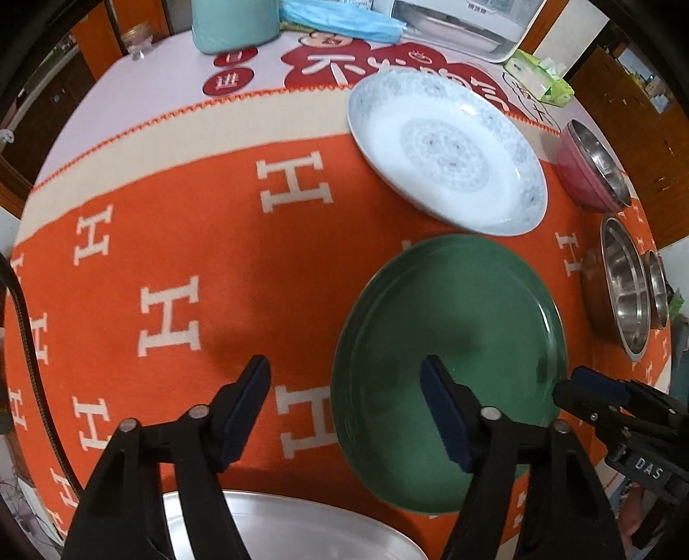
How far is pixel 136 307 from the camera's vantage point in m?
0.13

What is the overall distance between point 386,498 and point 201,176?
23.9 centimetres

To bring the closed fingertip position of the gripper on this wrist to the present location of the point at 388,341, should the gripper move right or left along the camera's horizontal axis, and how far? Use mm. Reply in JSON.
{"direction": "right", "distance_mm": 25}

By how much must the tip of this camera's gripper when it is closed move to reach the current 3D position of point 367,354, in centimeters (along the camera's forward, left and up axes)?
(0.8, -1.4, 0.1)

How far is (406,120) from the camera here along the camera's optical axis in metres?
0.19

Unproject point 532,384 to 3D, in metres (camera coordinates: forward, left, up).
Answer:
(0.150, -0.139, -0.068)

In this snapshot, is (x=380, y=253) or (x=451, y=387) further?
(x=380, y=253)

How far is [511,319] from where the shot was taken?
0.515 feet

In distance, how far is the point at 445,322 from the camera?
0.15m

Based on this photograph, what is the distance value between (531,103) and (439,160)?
32.1 cm

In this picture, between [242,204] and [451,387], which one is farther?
[242,204]

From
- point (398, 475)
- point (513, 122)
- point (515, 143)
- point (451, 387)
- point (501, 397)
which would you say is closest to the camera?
point (451, 387)

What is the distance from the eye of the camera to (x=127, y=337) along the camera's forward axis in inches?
5.04

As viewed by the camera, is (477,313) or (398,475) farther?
(477,313)

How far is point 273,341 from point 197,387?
0.181 feet

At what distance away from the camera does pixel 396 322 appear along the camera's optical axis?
0.477ft

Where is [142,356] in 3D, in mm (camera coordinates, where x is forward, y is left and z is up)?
(127, 125, -40)

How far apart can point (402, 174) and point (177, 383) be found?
199 mm

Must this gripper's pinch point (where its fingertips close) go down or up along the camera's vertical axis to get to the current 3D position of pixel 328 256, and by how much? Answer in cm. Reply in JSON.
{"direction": "up", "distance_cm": 5.6}

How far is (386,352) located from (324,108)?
0.20 metres

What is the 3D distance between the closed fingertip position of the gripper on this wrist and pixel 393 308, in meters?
0.04

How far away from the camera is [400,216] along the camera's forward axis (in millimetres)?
170

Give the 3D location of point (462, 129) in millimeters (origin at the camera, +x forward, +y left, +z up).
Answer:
(195, -112, 151)

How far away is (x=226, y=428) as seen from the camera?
0.07 m

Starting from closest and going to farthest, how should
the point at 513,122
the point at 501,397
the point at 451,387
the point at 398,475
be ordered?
the point at 451,387 → the point at 398,475 → the point at 501,397 → the point at 513,122

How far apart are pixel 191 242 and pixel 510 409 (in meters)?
0.24

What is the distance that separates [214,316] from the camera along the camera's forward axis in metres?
0.14
